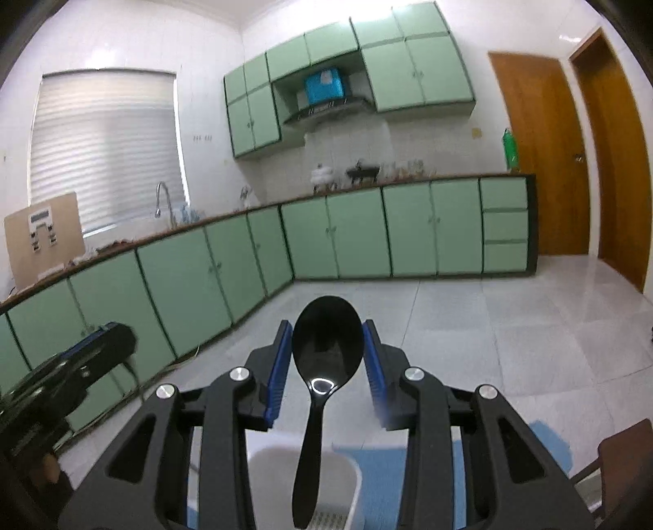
I want to know how far pixel (x=473, y=227) is from the camera. (in feet) Roughly is fine.
Answer: 5 ft.
I want to know how far pixel (x=383, y=129) is from the camera. (in feet) Roughly is fine.
Answer: 7 ft.
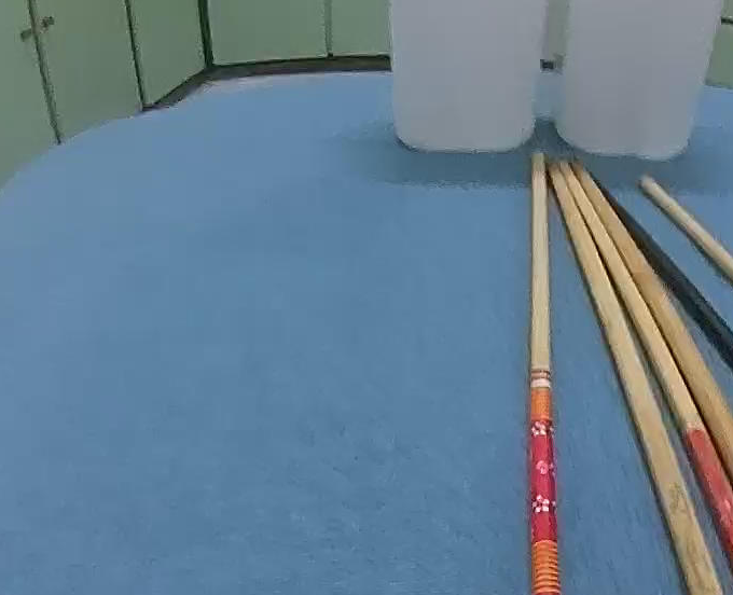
I want to know how far pixel (x=53, y=207) is from the camera. (in feet) Roughly is fine.
Answer: 1 ft.
I want to know how far pixel (x=598, y=115) is from the camera. (in feet) Roughly is fine.
Answer: 1 ft.
